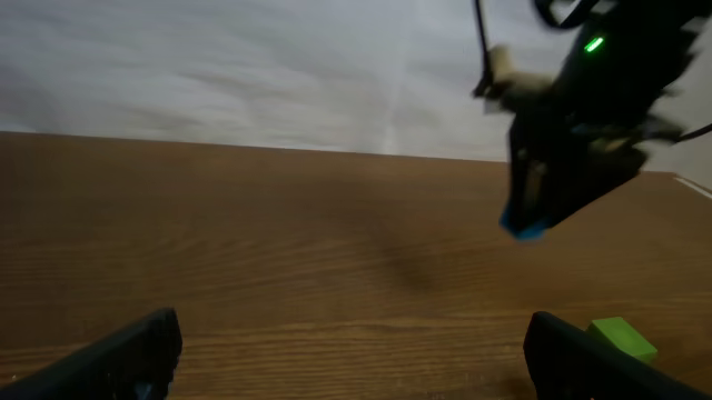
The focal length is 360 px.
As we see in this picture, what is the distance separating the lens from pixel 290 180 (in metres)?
0.537

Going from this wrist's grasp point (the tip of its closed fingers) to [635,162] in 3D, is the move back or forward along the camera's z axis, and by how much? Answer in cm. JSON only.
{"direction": "forward", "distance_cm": 11.7}

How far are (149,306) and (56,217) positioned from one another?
0.177 metres

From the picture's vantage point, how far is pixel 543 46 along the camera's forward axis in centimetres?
63.5

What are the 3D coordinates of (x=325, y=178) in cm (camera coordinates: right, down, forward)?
(-3.5, -3.5, 56.2)

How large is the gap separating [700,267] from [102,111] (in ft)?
2.969

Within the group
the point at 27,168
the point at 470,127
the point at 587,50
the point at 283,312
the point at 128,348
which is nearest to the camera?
the point at 128,348

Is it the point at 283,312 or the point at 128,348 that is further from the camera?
the point at 283,312

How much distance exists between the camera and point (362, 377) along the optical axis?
10.98 inches

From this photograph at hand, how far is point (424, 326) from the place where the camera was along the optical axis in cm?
33.4

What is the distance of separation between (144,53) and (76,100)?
12.4cm

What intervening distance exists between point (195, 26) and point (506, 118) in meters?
0.567

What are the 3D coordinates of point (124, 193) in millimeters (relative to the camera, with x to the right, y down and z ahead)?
(-273, -8, 437)

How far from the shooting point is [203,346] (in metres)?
0.279

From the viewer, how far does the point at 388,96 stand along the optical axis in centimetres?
62.5

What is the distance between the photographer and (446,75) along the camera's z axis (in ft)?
2.057

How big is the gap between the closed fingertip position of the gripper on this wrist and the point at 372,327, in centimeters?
24.1

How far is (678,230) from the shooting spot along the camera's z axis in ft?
2.009

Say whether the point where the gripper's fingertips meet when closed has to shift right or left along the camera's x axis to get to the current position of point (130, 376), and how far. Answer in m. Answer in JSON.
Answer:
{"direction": "left", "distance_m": 0.050}

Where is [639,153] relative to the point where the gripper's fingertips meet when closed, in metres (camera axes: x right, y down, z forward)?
(0.173, -0.064, 0.116)

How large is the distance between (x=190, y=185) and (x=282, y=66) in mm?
232

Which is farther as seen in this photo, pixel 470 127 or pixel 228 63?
pixel 470 127

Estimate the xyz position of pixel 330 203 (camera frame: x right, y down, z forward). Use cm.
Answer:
(-2.3, 0.4, 49.7)

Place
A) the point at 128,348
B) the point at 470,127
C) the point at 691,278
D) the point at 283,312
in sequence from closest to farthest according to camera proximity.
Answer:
the point at 128,348 < the point at 283,312 < the point at 691,278 < the point at 470,127

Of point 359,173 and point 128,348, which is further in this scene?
point 359,173

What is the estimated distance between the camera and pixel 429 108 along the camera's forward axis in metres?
0.654

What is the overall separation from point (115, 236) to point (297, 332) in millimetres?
221
